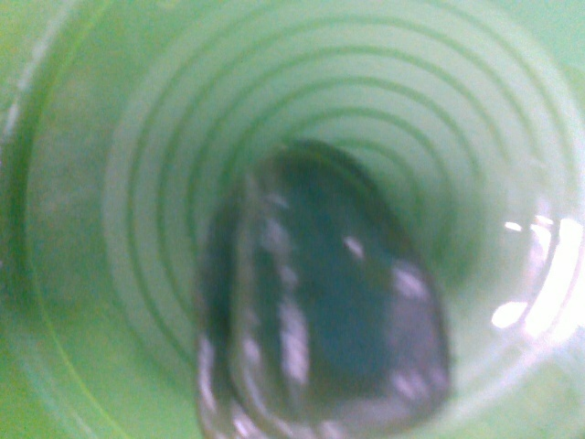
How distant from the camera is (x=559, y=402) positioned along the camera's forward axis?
0.13m

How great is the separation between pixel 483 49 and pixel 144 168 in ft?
0.28

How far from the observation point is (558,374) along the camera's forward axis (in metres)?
0.13

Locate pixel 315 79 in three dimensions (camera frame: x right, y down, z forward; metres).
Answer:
(0.005, -0.033, 0.131)

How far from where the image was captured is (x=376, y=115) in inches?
5.15

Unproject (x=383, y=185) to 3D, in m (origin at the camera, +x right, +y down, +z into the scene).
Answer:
(0.021, -0.008, 0.130)

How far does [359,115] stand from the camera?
0.429ft

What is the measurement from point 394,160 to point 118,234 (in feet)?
0.22

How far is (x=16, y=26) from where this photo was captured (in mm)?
132

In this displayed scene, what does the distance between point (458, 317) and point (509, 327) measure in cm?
1.2

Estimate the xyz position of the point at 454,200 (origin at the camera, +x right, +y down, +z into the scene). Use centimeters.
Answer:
(3.7, -0.5, 13.0)

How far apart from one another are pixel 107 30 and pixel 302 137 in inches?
2.06

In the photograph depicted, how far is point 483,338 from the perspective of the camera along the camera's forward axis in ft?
0.42

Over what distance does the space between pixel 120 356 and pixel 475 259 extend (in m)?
0.09

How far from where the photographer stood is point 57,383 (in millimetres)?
133

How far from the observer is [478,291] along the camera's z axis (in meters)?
0.13

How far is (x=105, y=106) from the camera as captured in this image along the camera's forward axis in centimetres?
13.3

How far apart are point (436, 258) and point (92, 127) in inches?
3.41
